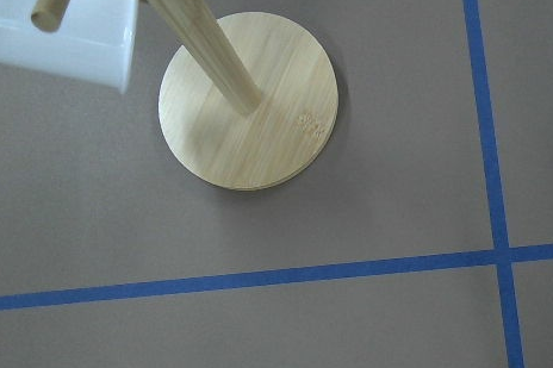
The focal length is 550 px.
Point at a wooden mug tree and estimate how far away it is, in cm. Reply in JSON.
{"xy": [248, 91], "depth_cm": 35.2}
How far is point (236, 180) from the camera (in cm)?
37.5
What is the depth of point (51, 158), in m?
0.40
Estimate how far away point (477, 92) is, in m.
0.38
